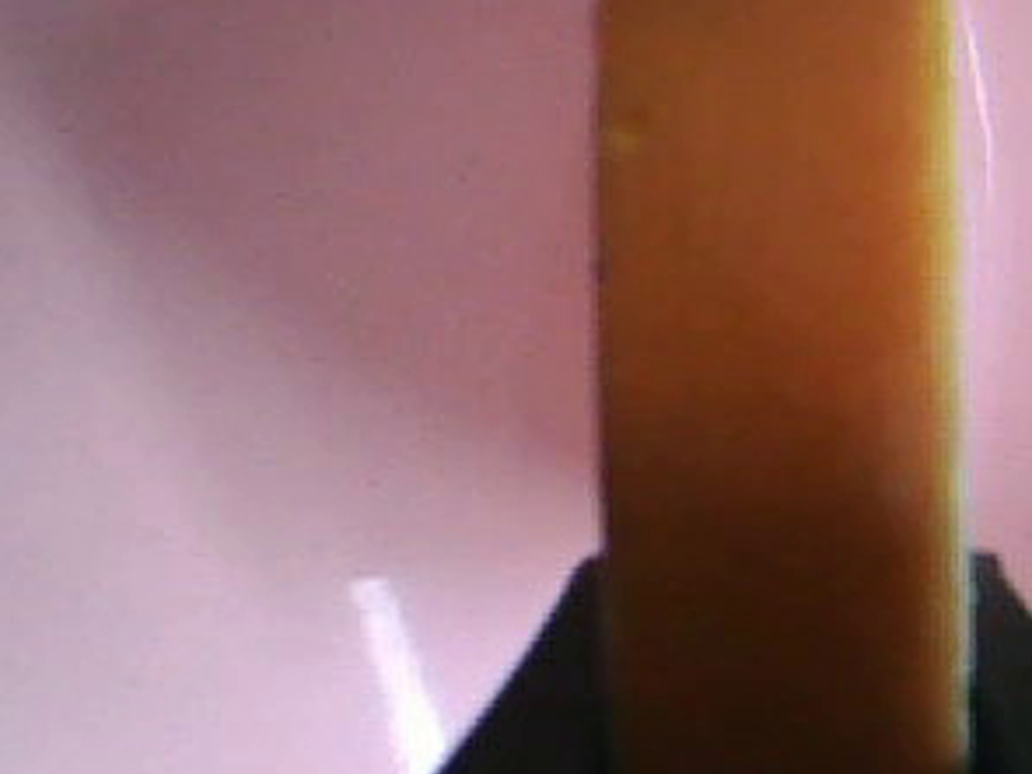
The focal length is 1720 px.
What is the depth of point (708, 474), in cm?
8.4
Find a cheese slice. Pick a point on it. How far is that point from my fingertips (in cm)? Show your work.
Where the fingertips would meet: at (772, 678), depth: about 12.1 cm
Cheese slice: at (785, 555), depth: about 8.4 cm
Ahead = object depth - fingertip depth = 8.4 - 12.1 = -3.7 cm
Right of the fingertips: about 0.1 cm
Down from the fingertips: about -1.6 cm
Total distance = sqrt(ahead^2 + right^2 + down^2) = sqrt((-3.7)^2 + 0.1^2 + (-1.6)^2) = 4.0 cm
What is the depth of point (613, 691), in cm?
8.5
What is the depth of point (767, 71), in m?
0.084
